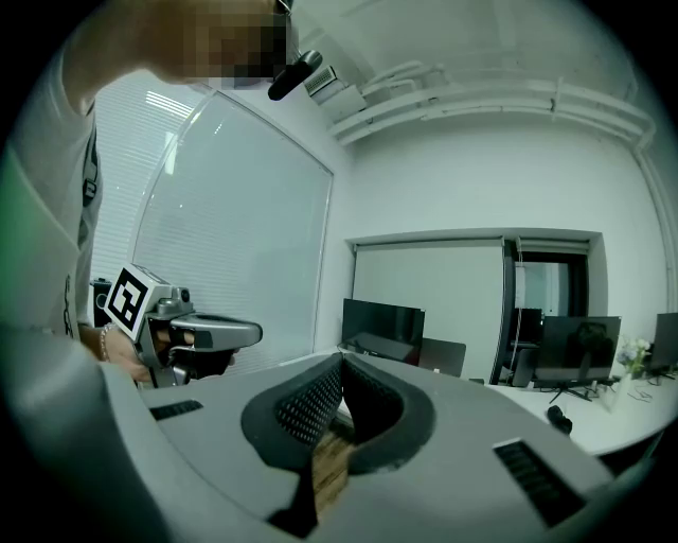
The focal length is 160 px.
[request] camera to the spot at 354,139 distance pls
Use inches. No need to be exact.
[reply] Approx. 57 inches.
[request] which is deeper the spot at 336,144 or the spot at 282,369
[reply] The spot at 336,144.
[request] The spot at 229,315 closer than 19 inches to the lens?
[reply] No.
